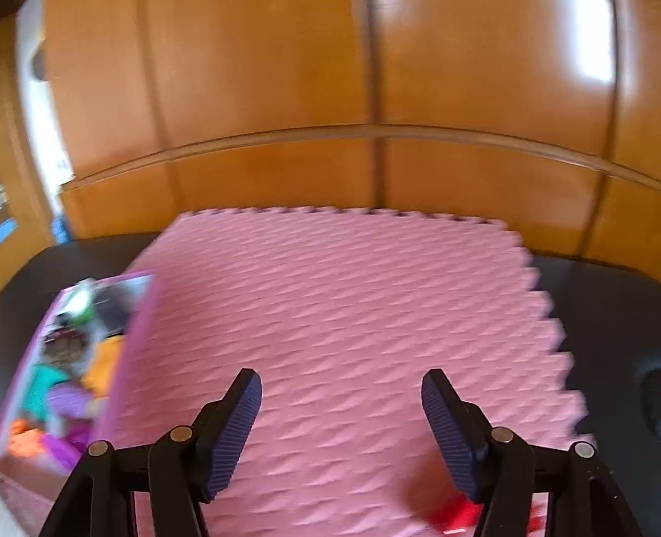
How far back from the lens is point (156, 427)?
Answer: Approx. 0.205 m
How far back from the lens is point (130, 312)?
Answer: Approx. 0.280 m
How far back from the lens is point (422, 198)?
Answer: Approx. 0.454 m
How far back from the lens is point (99, 172)?
Answer: Approx. 0.537 m
How far back from the lens is point (449, 237)?
Answer: Approx. 0.402 m
How far back from the lens is point (298, 324)?
Answer: Approx. 0.296 m
please estimate depth for point (245, 91)
Answer: Approx. 0.400 m
